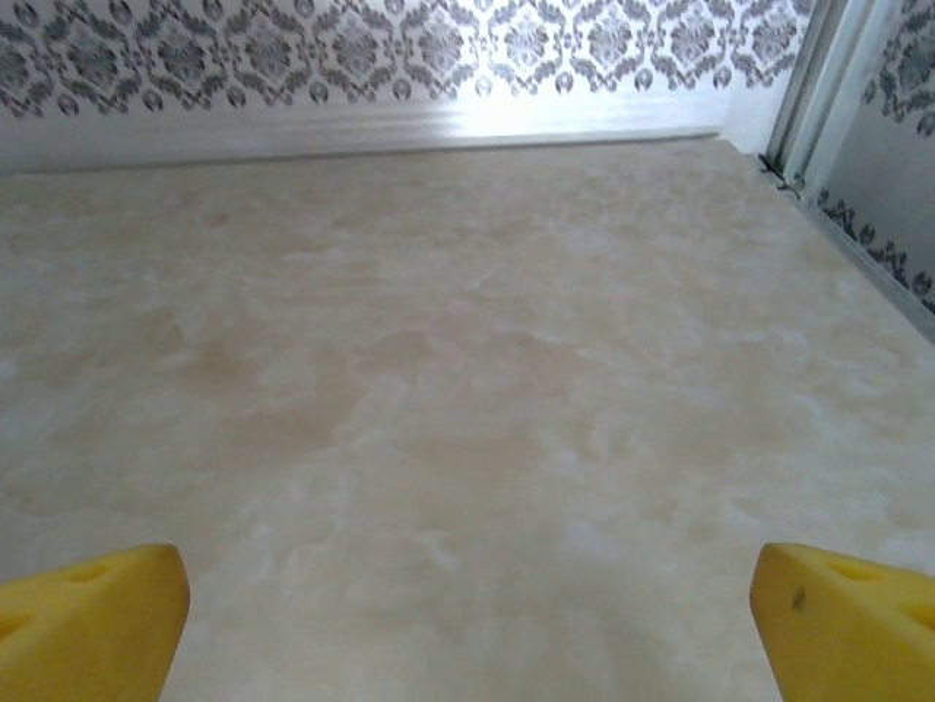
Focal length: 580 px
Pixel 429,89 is 4.1 cm above the table.
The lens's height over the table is 18.4 cm.
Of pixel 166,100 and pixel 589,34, pixel 166,100 is lower.
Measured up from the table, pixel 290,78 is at 5.3 cm.
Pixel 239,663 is 0.0 cm above the table.
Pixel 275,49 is 7.2 cm above the table.
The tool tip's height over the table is 9.4 cm.
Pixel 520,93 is 3.6 cm above the table.
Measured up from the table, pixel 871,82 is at 4.8 cm.
